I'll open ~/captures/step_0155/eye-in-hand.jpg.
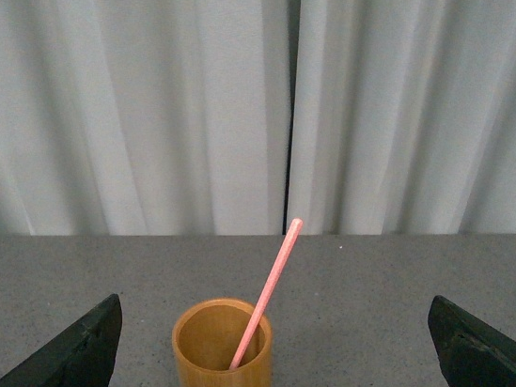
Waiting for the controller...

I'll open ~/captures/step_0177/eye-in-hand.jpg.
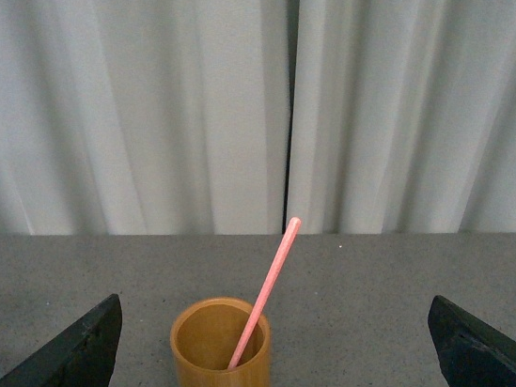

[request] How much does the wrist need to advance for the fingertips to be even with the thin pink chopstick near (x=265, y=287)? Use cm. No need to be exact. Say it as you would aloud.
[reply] sixteen centimetres
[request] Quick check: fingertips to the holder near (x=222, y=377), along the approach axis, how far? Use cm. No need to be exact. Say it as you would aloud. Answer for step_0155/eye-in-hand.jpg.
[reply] ten centimetres
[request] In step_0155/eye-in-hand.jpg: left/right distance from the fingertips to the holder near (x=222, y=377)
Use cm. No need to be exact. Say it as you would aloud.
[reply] two centimetres to the left
